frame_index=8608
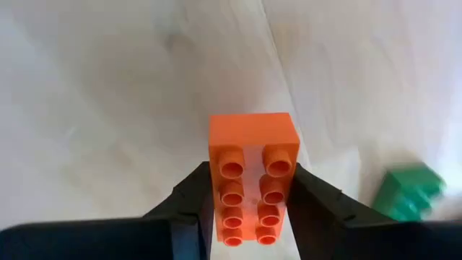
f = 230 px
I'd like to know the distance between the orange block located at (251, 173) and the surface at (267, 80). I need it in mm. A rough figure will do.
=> Just about 53 millimeters.
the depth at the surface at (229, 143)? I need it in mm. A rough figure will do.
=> 78 millimeters.
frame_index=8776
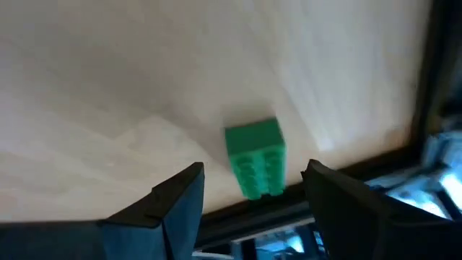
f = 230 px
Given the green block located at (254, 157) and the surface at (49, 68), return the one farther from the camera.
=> I think the green block located at (254, 157).
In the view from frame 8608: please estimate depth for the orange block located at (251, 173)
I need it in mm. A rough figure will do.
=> Maybe 86 millimeters.
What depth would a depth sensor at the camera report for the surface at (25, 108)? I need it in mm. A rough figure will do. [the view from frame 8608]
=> 110 millimeters from the camera.
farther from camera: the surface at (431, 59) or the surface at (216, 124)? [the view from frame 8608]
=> The surface at (431, 59) lies farther out.
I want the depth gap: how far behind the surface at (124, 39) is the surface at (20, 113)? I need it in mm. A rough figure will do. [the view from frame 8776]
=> Roughly 22 millimeters.
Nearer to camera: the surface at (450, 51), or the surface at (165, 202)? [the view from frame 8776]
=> It's the surface at (165, 202).
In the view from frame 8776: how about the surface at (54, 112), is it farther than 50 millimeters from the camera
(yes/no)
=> yes
